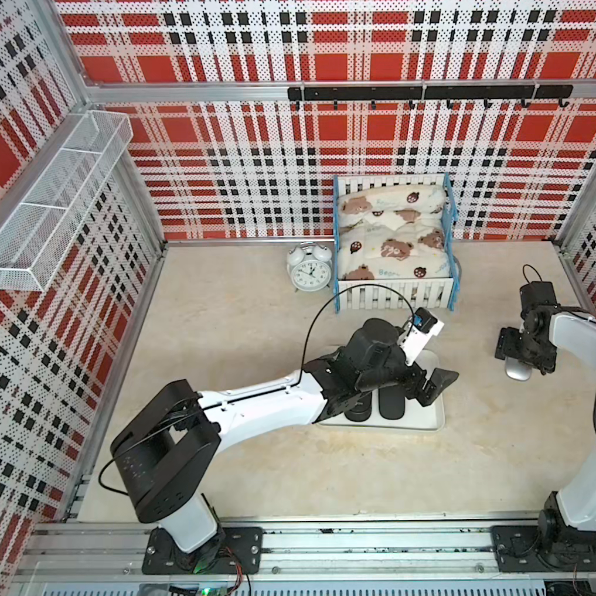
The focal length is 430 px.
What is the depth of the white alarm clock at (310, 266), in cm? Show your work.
Physical size ~ 13.4 cm
Opposite edges: (310, 241), (310, 292)
Apparent size = 292 - 241 = 51 px
Depth = focal length * physical size / apparent size = 430 * 13.4 / 51 = 113.0 cm
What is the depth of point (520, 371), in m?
0.998
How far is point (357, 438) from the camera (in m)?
0.885
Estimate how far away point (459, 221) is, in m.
1.249
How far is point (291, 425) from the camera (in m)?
0.580
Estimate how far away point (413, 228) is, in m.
1.147
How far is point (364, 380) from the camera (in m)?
0.665
